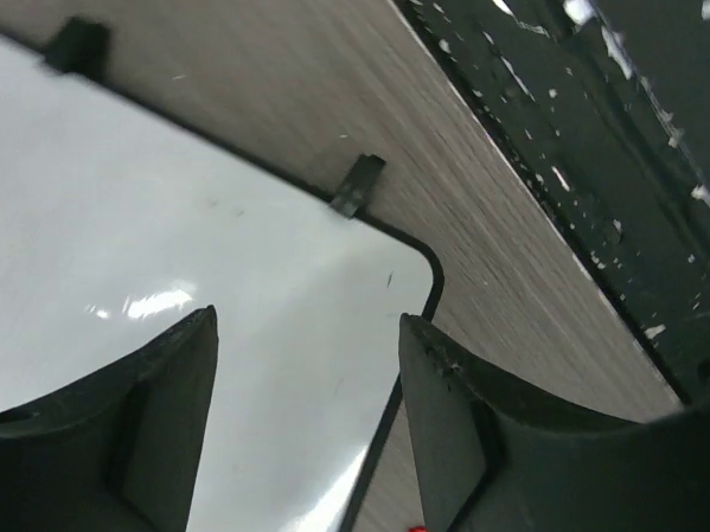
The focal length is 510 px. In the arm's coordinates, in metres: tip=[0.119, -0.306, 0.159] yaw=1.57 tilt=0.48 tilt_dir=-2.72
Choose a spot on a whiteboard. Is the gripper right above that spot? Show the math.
Whiteboard: pixel (37, 220)
Going straight down, the gripper lands at: (359, 198)
Offset right in the image ~ -0.136 m
Offset up in the image ~ -0.001 m
Image right, in the arm's axes = (cos(yaw), sin(yaw)) = (cos(1.57), sin(1.57)) = (0.001, 1.000)
Image up, in the arm's axes = (-sin(yaw), cos(yaw)) = (-1.000, 0.001)
Move = offset right * image right + offset up * image up = -0.136 * (0.001, 1.000) + (-0.001) * (-1.000, 0.001) = (0.001, -0.136) m
New position = tip + move = (0.119, -0.306) + (0.001, -0.136) = (0.120, -0.442) m
Length of the move = sqrt(0.001**2 + (-0.136)**2) = 0.136 m
Lined up (within 0.02 m)? 0.136 >= 0.02, so no
